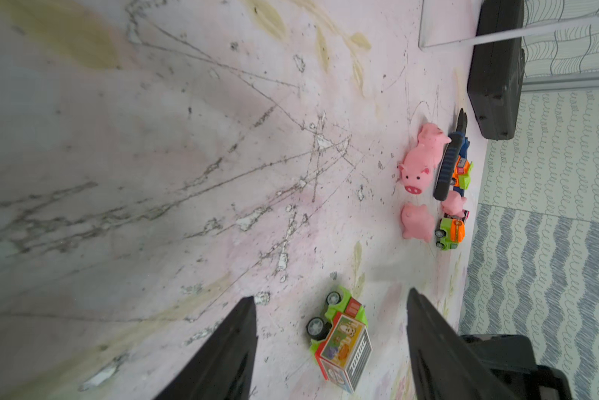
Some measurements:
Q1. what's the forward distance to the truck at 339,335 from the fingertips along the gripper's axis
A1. 0.040 m.

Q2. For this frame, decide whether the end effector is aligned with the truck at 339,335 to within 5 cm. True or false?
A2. False.

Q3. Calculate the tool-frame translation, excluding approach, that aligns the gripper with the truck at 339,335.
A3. 0.004 m to the right; 0.080 m down.

